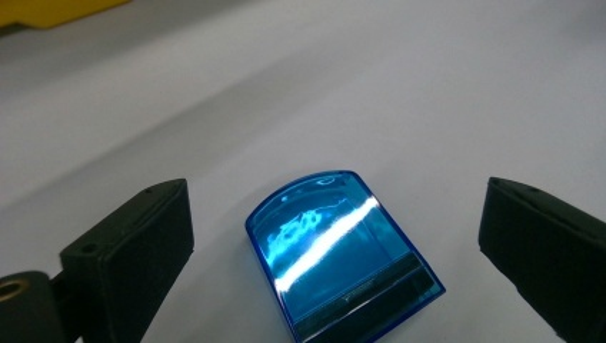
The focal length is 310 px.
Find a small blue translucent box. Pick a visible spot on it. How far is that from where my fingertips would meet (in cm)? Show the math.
Where the fingertips would meet: pixel (329, 192), depth ~ 11.4 cm
Small blue translucent box: pixel (342, 255), depth ~ 10.5 cm
Ahead = object depth - fingertip depth = 10.5 - 11.4 = -0.9 cm
Right of the fingertips ~ 0.4 cm
Down from the fingertips ~ 2.1 cm
Distance = sqrt(ahead**2 + right**2 + down**2) = sqrt((-0.9)**2 + 0.4**2 + 2.1**2) = 2.3 cm
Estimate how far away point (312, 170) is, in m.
0.141
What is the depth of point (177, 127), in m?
0.146
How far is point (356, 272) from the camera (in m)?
0.102
